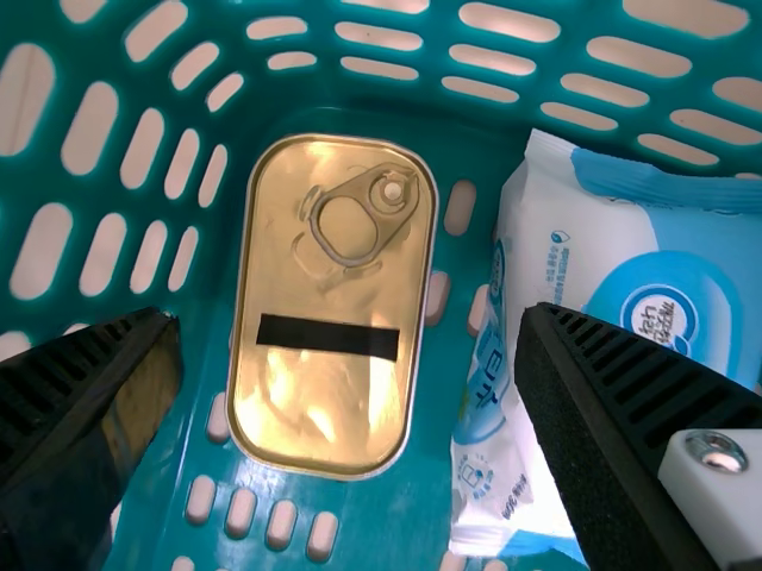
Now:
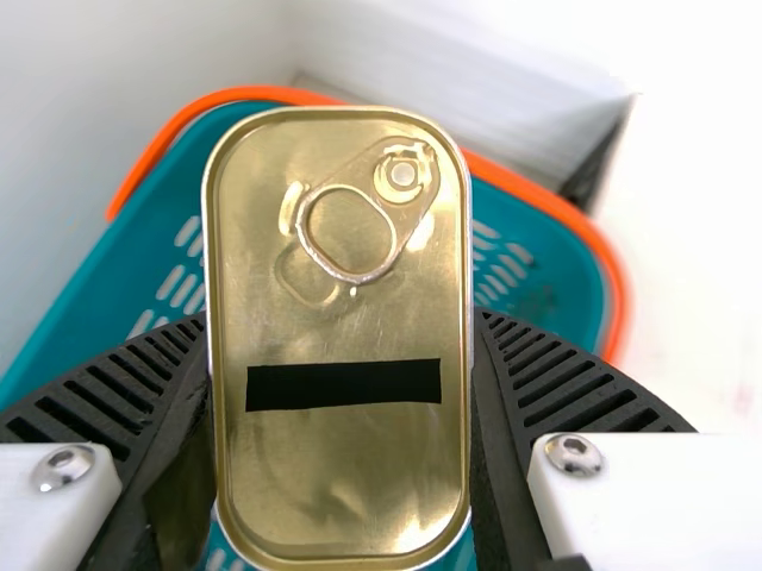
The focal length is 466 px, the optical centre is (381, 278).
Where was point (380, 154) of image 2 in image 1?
moved
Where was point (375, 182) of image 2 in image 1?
moved
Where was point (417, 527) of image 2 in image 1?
moved
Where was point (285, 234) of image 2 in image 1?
moved
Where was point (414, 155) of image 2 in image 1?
moved
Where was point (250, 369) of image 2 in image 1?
moved
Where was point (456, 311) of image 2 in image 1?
moved
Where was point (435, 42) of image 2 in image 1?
out of view
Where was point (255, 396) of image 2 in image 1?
moved
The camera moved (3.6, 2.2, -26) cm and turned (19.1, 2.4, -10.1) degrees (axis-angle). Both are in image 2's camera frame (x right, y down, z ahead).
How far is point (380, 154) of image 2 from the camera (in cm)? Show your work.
In image 1: it moved, so can't triangulate
Estimated depth ~ 10.0 cm
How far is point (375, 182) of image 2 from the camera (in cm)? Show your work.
In image 1: it moved, so can't triangulate
Estimated depth ~ 10.0 cm
